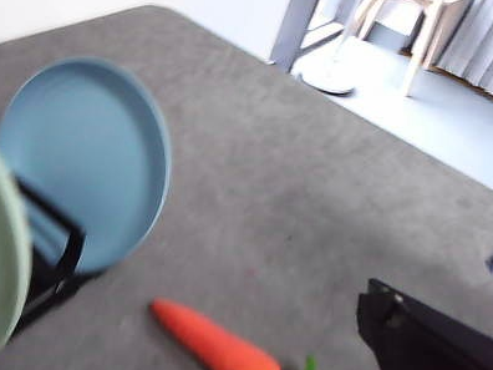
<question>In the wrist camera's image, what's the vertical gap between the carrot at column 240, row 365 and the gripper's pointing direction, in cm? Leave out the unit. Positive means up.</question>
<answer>-24.6</answer>
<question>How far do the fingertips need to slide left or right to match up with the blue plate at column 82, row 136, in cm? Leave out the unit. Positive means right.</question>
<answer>-9.0</answer>
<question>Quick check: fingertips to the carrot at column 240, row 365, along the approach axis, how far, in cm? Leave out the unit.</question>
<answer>29.1</answer>
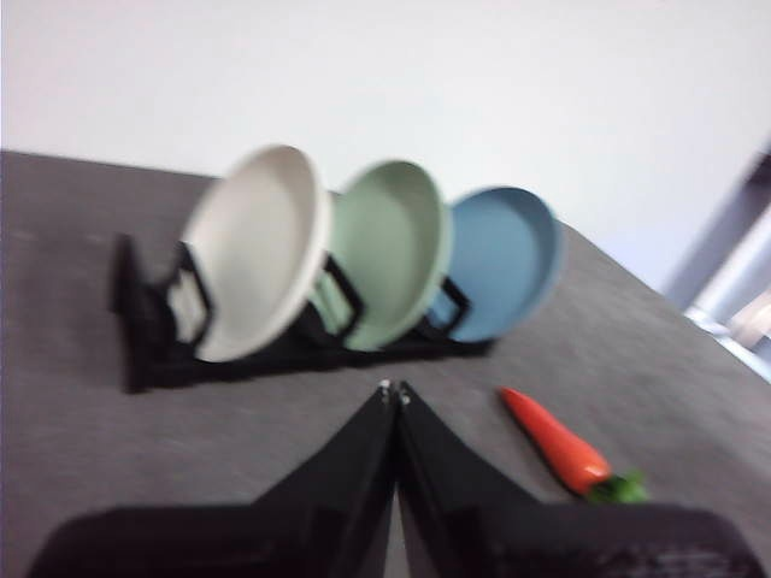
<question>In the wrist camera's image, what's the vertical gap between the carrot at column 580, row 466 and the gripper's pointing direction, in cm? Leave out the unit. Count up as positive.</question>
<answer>-25.8</answer>
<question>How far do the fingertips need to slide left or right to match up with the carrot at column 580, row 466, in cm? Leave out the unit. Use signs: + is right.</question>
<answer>17.1</answer>
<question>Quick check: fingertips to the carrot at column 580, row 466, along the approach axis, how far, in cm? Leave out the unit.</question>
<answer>30.2</answer>
